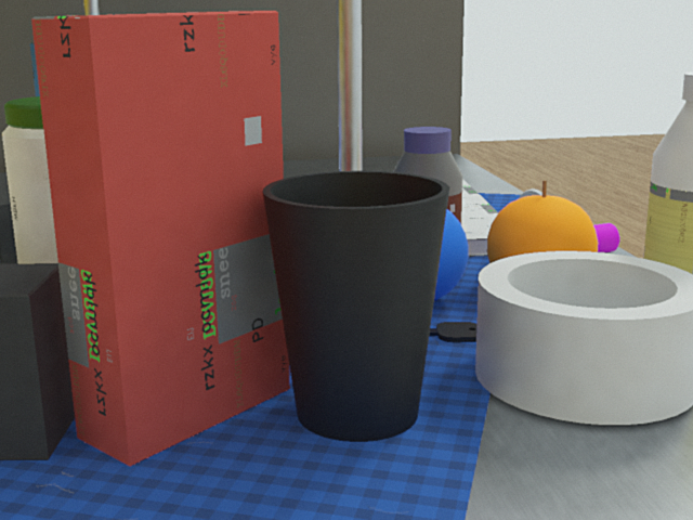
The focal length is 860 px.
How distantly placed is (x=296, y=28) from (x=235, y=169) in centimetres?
69.8

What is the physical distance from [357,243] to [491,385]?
12.0cm

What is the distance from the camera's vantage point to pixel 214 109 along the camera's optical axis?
13.46 inches

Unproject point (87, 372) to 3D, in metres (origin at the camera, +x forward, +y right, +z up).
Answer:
(0.344, -0.105, -0.045)

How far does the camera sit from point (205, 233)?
349 mm

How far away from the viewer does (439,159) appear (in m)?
0.547

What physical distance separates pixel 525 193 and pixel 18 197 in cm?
40.6

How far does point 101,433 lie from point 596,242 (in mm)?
314

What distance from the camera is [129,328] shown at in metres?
0.327

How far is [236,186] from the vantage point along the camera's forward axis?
0.358 meters

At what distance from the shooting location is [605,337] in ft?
1.191

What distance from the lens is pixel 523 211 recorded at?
0.515 meters

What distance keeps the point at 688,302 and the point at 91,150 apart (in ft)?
0.844

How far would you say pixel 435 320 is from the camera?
49.9 cm

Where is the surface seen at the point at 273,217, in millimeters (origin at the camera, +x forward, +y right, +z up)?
(341, -29, 17)

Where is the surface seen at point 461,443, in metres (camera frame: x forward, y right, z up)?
(0.358, 0.048, -0.076)

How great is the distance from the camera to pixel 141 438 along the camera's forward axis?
34.1cm

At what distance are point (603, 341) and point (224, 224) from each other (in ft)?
0.542
